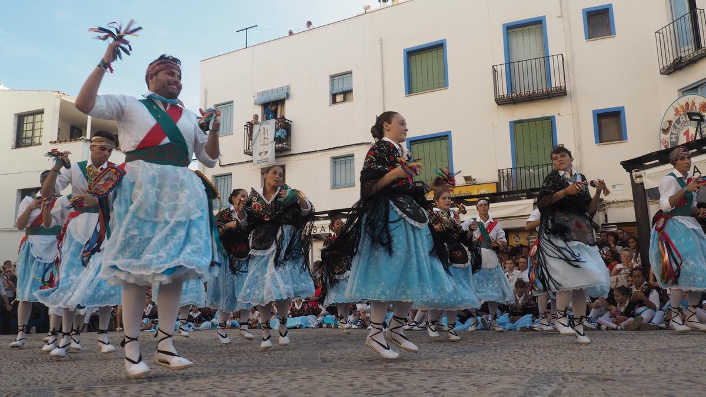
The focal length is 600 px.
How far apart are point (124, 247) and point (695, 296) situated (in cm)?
624

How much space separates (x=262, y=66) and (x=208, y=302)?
50.2ft

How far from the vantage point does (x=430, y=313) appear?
283 inches

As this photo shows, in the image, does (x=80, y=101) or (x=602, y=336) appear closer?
(x=80, y=101)

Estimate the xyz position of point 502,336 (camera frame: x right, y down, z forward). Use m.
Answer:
(1.74, 1.61, 6.95)

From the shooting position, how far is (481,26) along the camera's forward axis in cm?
1739

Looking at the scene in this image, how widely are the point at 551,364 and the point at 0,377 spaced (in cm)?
330

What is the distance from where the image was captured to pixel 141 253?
3.33 meters

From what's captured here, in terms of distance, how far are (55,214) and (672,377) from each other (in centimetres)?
584

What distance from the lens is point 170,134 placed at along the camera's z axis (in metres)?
3.63

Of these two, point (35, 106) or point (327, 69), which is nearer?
point (327, 69)

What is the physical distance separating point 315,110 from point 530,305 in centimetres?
1207

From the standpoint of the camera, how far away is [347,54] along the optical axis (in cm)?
1945

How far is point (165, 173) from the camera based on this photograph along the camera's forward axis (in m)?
3.51

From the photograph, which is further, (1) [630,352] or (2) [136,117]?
(1) [630,352]

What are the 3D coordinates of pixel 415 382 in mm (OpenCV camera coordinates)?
(288, 843, 2738)

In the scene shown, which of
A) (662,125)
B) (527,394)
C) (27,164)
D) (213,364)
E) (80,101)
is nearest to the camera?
(527,394)

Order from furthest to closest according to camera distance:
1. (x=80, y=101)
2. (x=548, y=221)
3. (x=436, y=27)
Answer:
(x=436, y=27) > (x=548, y=221) > (x=80, y=101)

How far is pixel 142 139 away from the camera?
11.6 ft

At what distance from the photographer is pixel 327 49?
65.2ft

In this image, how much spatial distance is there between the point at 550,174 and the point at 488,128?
1147 centimetres

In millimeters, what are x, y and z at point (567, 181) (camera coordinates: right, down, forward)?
(2002, -159, 5566)

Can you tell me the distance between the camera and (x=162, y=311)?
3.40m
